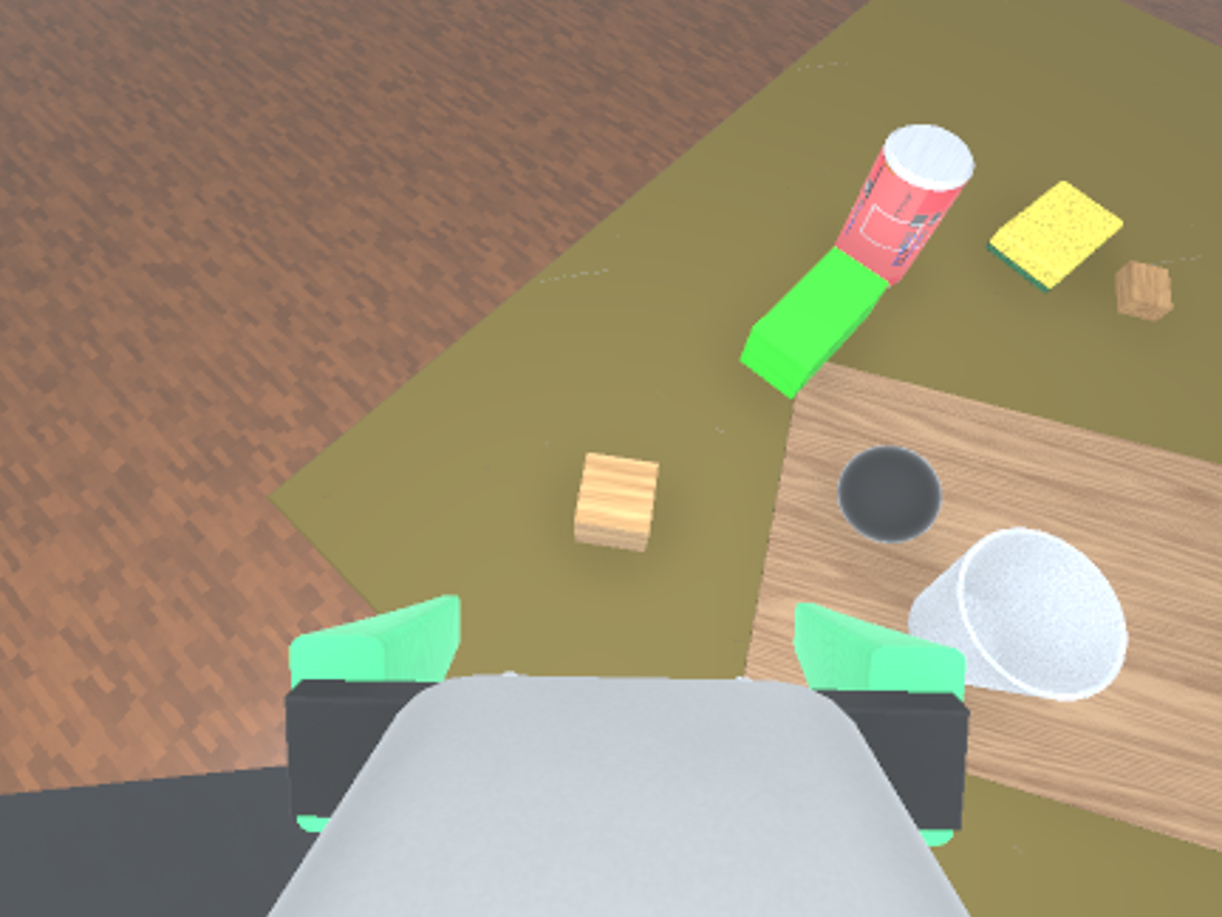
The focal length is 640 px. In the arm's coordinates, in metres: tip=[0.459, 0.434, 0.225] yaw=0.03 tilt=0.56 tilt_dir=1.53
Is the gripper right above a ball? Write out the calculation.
Ball: pixel (889, 493)
Going straight down, the gripper lands at: (604, 694)
Offset right in the image ≈ 0.178 m
Offset up in the image ≈ 0.119 m
Image right, in the arm's axes = (cos(yaw), sin(yaw)) = (cos(0.03), sin(0.03)) = (1.000, 0.030)
Image up, in the arm's axes = (-sin(yaw), cos(yaw)) = (-0.030, 1.000)
Move = offset right × image right + offset up × image up = 0.178 × (1.000, 0.030) + 0.119 × (-0.030, 1.000) = (0.174, 0.124) m
Target = tip + move = (0.459, 0.434) + (0.174, 0.124) = (0.633, 0.558) m
Length of the move = √(0.174² + 0.124²) = 0.214 m
Lined up (within 0.02 m)? 0.214 ≥ 0.02, so no
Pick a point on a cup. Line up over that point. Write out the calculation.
Cup: pixel (1025, 618)
Going straight down, the gripper lands at: (604, 694)
Offset right in the image ≈ 0.269 m
Offset up in the image ≈ 0.050 m
Image right, in the arm's axes = (cos(yaw), sin(yaw)) = (cos(0.03), sin(0.03)) = (1.000, 0.030)
Image up, in the arm's axes = (-sin(yaw), cos(yaw)) = (-0.030, 1.000)
Move = offset right × image right + offset up × image up = 0.269 × (1.000, 0.030) + 0.050 × (-0.030, 1.000) = (0.268, 0.058) m
Target = tip + move = (0.459, 0.434) + (0.268, 0.058) = (0.727, 0.492) m
Length of the move = √(0.268² + 0.058²) = 0.274 m
Lined up to begin with (within 0.02 m)? 0.274 ≥ 0.02, so no
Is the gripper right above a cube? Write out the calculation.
Cube: pixel (615, 502)
Going straight down, the gripper lands at: (604, 694)
Offset right in the image ≈ 0.003 m
Offset up in the image ≈ 0.113 m
Image right, in the arm's axes = (cos(yaw), sin(yaw)) = (cos(0.03), sin(0.03)) = (1.000, 0.030)
Image up, in the arm's axes = (-sin(yaw), cos(yaw)) = (-0.030, 1.000)
Move = offset right × image right + offset up × image up = 0.003 × (1.000, 0.030) + 0.113 × (-0.030, 1.000) = (0.000, 0.113) m
Target = tip + move = (0.459, 0.434) + (0.000, 0.113) = (0.459, 0.547) m
Length of the move = √(0.000² + 0.113²) = 0.113 m
Lined up (within 0.02 m)? 0.113 ≥ 0.02, so no
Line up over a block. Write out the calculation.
Block: pixel (813, 321)
Going straight down, the gripper lands at: (604, 694)
Offset right in the image ≈ 0.150 m
Offset up in the image ≈ 0.263 m
Image right, in the arm's axes = (cos(yaw), sin(yaw)) = (cos(0.03), sin(0.03)) = (1.000, 0.030)
Image up, in the arm's axes = (-sin(yaw), cos(yaw)) = (-0.030, 1.000)
Move = offset right × image right + offset up × image up = 0.150 × (1.000, 0.030) + 0.263 × (-0.030, 1.000) = (0.142, 0.268) m
Target = tip + move = (0.459, 0.434) + (0.142, 0.268) = (0.601, 0.702) m
Length of the move = √(0.142² + 0.268²) = 0.303 m
Lined up to begin with (within 0.02 m)? 0.303 ≥ 0.02, so no
